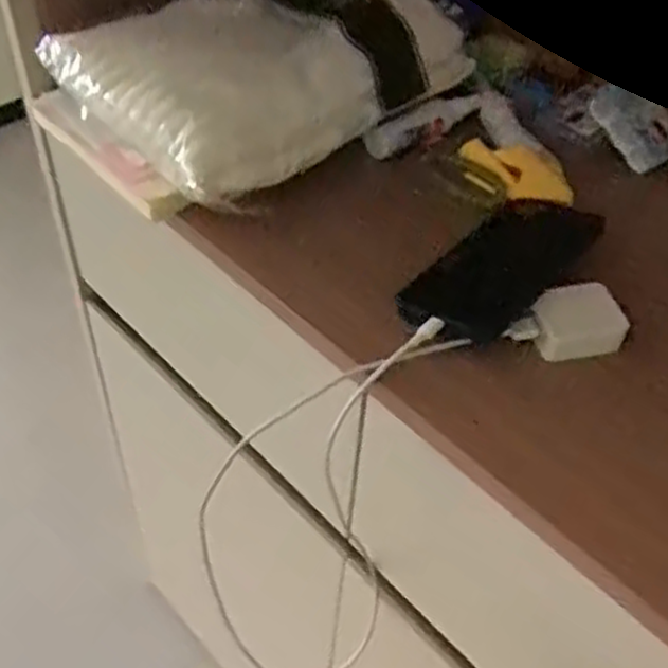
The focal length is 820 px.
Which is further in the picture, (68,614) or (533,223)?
(68,614)

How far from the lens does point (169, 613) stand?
138.6cm

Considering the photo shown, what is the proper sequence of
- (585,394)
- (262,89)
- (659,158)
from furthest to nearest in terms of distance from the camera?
1. (659,158)
2. (262,89)
3. (585,394)

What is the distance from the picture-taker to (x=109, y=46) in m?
0.642

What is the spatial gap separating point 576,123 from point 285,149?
0.262 metres

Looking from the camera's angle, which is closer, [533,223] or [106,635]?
[533,223]

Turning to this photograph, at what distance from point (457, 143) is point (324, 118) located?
0.474 ft

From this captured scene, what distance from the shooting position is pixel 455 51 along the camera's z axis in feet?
2.241

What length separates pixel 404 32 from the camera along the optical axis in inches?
25.88

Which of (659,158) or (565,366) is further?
(659,158)

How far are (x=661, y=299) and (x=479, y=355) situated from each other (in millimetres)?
143

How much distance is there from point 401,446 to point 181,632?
0.897 metres

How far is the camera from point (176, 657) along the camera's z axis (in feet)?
4.456

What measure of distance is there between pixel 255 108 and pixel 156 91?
0.079 meters

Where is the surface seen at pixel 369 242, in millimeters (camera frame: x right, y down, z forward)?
(31, -80, 719)

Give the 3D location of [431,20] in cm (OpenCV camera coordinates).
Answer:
(8.0, -25.8, 67.4)

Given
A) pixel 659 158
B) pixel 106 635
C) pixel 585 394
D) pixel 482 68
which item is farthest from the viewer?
pixel 106 635

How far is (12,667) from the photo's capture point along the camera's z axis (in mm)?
1289

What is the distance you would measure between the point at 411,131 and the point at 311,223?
0.114 meters

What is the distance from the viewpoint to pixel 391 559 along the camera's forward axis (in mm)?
657

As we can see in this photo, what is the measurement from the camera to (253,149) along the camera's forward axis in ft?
1.921

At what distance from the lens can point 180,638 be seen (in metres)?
1.374

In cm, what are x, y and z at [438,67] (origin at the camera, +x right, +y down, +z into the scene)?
(8.6, -21.8, 67.2)
